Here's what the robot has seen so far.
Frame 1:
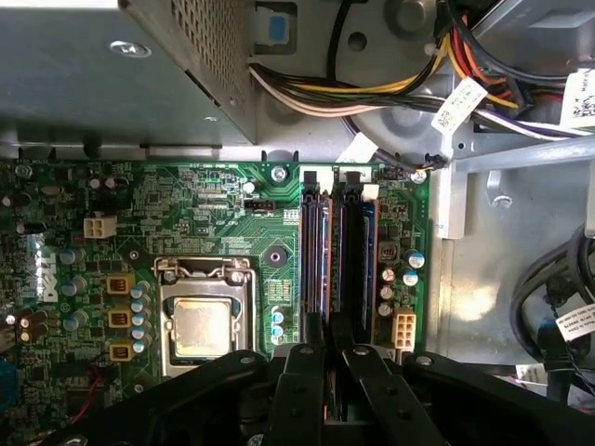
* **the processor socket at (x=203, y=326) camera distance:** 19cm
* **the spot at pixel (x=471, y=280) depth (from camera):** 21cm
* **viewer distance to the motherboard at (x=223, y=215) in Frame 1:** 19cm
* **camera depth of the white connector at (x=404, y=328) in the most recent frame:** 19cm
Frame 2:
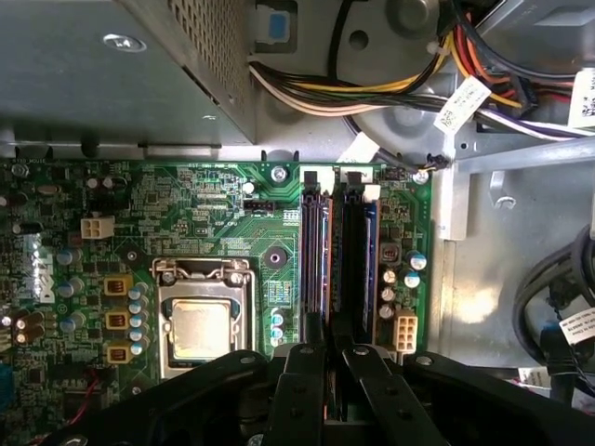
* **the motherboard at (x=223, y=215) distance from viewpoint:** 19cm
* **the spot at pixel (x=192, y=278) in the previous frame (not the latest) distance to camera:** 19cm
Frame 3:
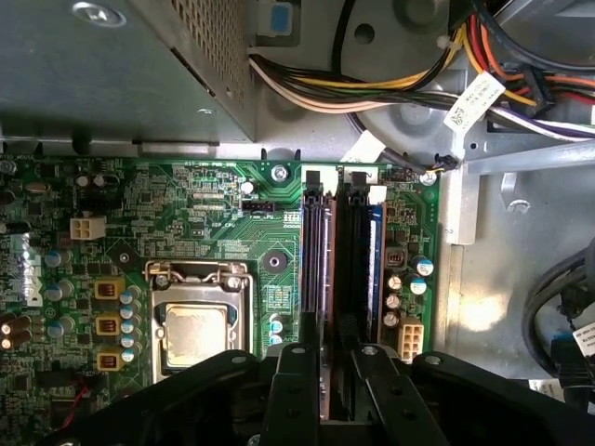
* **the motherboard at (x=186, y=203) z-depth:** 18cm
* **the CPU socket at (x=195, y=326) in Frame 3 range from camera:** 18cm
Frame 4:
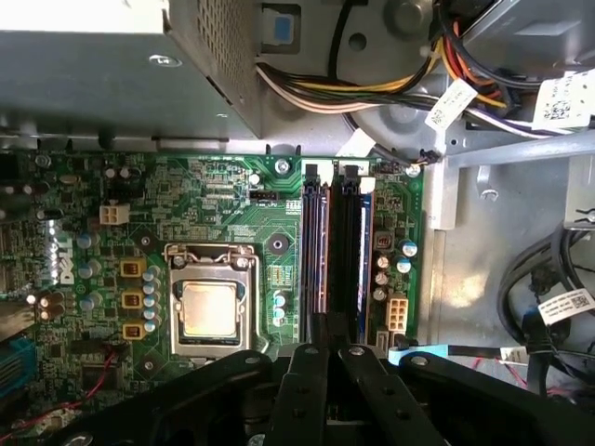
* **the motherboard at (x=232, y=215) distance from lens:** 21cm
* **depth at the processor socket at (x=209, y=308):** 21cm
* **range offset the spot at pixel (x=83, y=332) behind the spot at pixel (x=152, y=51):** 15cm
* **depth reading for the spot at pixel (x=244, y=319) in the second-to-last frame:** 18cm
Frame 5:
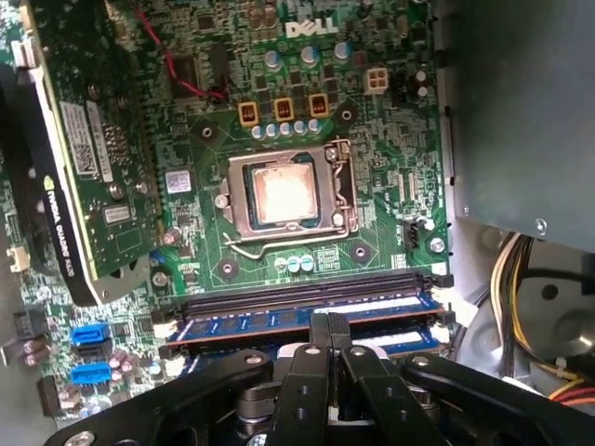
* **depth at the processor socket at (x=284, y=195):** 20cm
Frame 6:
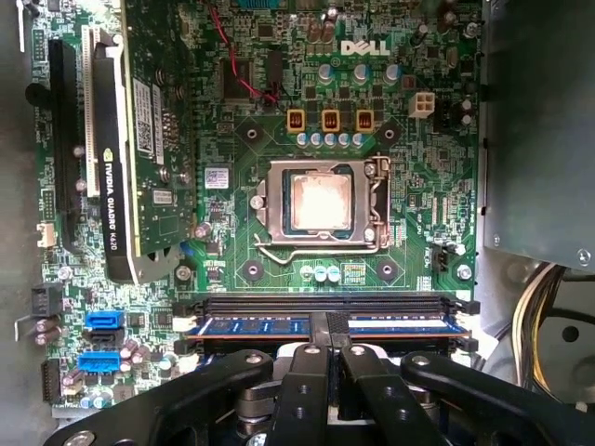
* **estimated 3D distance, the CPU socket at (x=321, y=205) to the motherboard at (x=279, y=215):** 2cm
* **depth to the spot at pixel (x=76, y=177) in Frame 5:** 13cm
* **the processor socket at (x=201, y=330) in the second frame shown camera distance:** 19cm
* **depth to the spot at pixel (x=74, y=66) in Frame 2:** 7cm
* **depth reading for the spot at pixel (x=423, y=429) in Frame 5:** 8cm
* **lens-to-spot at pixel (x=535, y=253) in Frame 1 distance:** 21cm
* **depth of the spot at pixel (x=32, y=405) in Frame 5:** 21cm
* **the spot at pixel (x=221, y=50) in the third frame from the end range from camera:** 10cm
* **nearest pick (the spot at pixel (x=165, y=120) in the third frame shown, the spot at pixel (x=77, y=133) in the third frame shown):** the spot at pixel (x=165, y=120) in the third frame shown
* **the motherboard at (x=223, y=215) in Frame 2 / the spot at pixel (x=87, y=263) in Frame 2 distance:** 8cm
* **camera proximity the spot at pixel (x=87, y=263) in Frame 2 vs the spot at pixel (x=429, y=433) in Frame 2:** the spot at pixel (x=429, y=433) in Frame 2
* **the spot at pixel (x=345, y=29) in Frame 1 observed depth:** 19cm
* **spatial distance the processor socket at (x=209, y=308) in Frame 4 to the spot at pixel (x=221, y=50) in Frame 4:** 15cm
